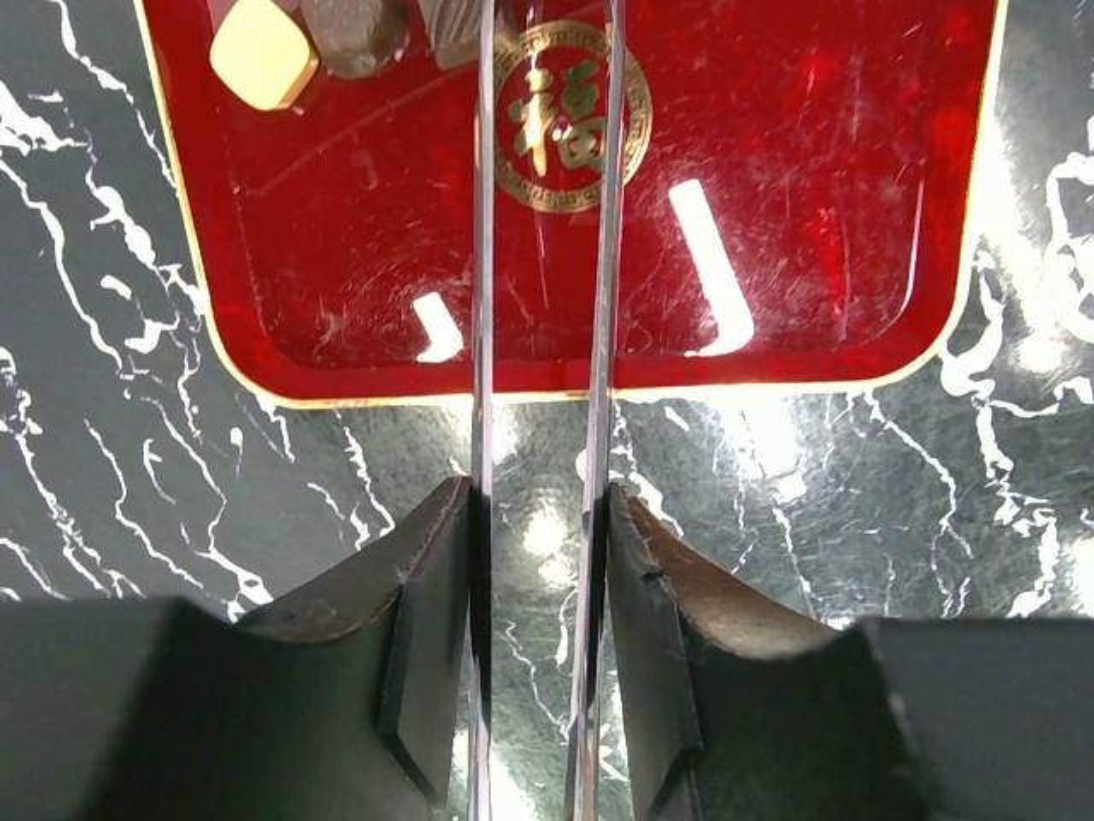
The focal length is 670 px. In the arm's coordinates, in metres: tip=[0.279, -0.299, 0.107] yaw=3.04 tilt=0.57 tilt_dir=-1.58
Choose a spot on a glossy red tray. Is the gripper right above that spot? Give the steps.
Glossy red tray: at (804, 129)
Going straight down, the gripper lands at: (557, 409)
Gap right in the image ≈ 0.073 m
Gap up in the image ≈ 0.088 m
Image right, in the arm's axes = (cos(yaw), sin(yaw)) = (cos(3.04), sin(3.04)) = (-0.995, 0.101)
Image up, in the arm's axes = (-sin(yaw), cos(yaw)) = (-0.101, -0.995)
Move = gap right × image right + gap up × image up = 0.073 × (-0.995, 0.101) + 0.088 × (-0.101, -0.995) = (-0.082, -0.080) m
Goal = tip + move = (0.279, -0.299) + (-0.082, -0.080) = (0.197, -0.379) m
Length of the move = √((-0.082)² + (-0.080)²) = 0.115 m
Lined up (within 0.02 m)? 0.115 ≥ 0.02, so no
